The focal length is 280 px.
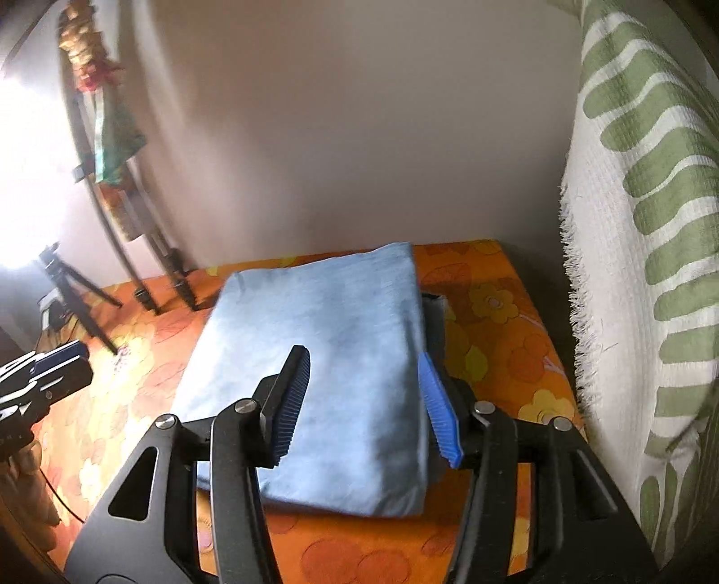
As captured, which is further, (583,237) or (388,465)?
(583,237)

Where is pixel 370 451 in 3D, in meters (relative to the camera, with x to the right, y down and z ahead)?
(0.006, 0.107, 0.153)

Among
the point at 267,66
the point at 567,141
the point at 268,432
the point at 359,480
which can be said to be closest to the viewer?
the point at 268,432

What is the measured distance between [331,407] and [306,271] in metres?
0.146

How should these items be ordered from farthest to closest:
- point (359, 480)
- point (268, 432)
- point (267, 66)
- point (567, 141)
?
point (567, 141) → point (267, 66) → point (359, 480) → point (268, 432)

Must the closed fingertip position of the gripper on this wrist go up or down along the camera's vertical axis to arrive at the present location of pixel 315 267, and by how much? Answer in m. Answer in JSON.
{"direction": "up", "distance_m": 0.053}

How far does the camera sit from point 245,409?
0.073 metres

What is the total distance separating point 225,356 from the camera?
23.5 cm

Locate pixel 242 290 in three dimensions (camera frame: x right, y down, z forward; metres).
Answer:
(-0.133, 0.008, 0.291)

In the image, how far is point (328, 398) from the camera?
18.9 cm

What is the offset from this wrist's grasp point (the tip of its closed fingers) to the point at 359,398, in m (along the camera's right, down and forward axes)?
(-0.002, 0.043, 0.051)

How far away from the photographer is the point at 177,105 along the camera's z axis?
214mm

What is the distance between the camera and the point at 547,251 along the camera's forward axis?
373 mm

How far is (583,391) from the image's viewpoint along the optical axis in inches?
7.89

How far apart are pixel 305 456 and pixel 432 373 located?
12.4 cm

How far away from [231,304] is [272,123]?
202mm

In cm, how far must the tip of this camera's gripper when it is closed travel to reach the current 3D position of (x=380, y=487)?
9.0

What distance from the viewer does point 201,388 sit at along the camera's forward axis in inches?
8.26

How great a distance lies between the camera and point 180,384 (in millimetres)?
212

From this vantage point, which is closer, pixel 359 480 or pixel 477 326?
pixel 359 480

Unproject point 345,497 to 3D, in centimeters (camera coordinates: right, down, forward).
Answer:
(-0.9, 13.3, 13.4)

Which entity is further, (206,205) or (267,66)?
(206,205)

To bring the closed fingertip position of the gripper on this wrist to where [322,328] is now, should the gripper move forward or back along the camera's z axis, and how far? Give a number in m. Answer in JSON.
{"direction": "forward", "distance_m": 0.103}

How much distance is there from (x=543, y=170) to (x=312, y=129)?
28.9cm

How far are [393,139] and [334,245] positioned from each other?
16.4cm

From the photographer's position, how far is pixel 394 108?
0.244 meters

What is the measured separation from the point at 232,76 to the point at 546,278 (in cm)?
54.7
